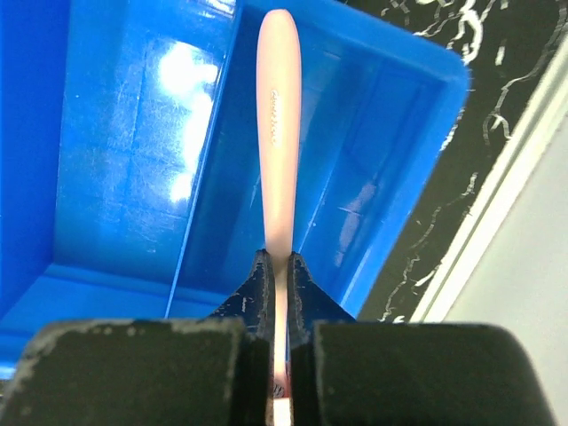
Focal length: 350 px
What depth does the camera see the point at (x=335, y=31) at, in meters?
0.127 m
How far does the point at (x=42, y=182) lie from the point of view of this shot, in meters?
0.187 m
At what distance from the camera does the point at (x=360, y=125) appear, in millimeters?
205 mm
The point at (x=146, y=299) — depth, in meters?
0.236 m
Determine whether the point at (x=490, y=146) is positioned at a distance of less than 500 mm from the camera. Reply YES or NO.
YES
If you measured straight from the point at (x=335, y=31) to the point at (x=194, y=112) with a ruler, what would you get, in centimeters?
10.4 cm
